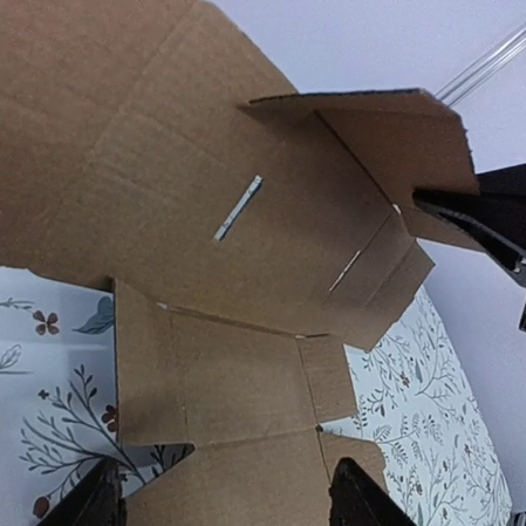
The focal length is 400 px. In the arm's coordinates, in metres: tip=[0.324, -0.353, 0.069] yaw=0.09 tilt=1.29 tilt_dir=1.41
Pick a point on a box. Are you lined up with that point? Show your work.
Box: at (77, 141)
Going straight down, the gripper lands at: (109, 507)
Error right in the picture: about -0.068 m
Error up in the picture: about 0.068 m
Picture right, in the arm's axes = (cos(yaw), sin(yaw)) = (cos(0.09), sin(0.09)) = (0.996, 0.090)
Picture up, in the arm's axes = (-sin(yaw), cos(yaw)) = (-0.090, 0.996)
Move = error right * picture right + error up * picture up = -0.068 * (0.996, 0.090) + 0.068 * (-0.090, 0.996) = (-0.074, 0.062) m
Goal = tip + move = (0.324, -0.353) + (-0.074, 0.062) = (0.250, -0.291) m
Length of the move = sqrt((-0.074)^2 + 0.062^2) = 0.097 m
Lined up (within 0.02 m)? 0.097 >= 0.02, so no
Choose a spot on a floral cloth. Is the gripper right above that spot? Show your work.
Floral cloth: at (415, 398)
Going straight down, the gripper lands at: (109, 507)
Error right in the picture: about 0.304 m
Error up in the picture: about 0.133 m
Picture right, in the arm's axes = (cos(yaw), sin(yaw)) = (cos(0.09), sin(0.09)) = (0.996, 0.090)
Picture up, in the arm's axes = (-sin(yaw), cos(yaw)) = (-0.090, 0.996)
Move = error right * picture right + error up * picture up = 0.304 * (0.996, 0.090) + 0.133 * (-0.090, 0.996) = (0.291, 0.160) m
Goal = tip + move = (0.324, -0.353) + (0.291, 0.160) = (0.615, -0.193) m
Length of the move = sqrt(0.291^2 + 0.160^2) = 0.332 m
Lined up (within 0.02 m)? 0.332 >= 0.02, so no
